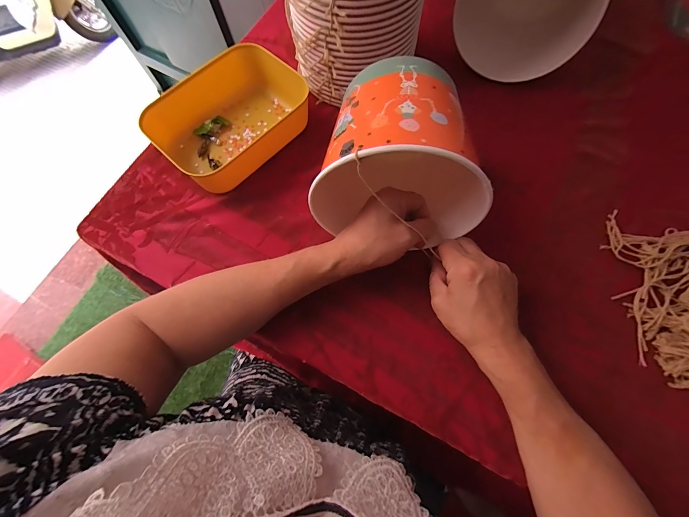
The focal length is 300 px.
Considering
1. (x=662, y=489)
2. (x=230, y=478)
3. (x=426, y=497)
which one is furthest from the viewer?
(x=426, y=497)

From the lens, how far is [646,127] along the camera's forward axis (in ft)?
1.387

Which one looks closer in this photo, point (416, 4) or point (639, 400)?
point (639, 400)

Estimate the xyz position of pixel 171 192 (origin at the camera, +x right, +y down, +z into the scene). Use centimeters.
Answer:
(-23.0, -8.7, 40.4)

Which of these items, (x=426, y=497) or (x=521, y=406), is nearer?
(x=521, y=406)

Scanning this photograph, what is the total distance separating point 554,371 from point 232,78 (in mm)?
547

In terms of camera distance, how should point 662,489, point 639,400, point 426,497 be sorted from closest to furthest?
point 662,489 → point 639,400 → point 426,497

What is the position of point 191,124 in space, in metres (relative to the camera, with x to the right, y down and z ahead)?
(-0.213, -0.187, 0.422)

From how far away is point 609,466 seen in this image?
24.1 cm

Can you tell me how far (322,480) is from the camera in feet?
0.749

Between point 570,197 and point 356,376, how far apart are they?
0.350 m

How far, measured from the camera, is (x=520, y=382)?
0.852ft

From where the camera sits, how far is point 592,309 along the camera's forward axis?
1.113 ft

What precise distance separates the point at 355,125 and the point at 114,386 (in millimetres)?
278

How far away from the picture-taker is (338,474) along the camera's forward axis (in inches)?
9.37

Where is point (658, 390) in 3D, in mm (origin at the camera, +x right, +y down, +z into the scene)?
(319, 134, 309)

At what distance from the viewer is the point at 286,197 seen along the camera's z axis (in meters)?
0.394

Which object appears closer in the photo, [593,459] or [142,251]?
[593,459]

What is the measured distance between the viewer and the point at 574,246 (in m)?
0.367

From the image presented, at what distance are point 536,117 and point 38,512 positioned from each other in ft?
1.999

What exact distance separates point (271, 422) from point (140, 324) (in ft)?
0.490

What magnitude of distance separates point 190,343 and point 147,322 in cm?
4.2

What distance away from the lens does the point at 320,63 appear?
38.7cm
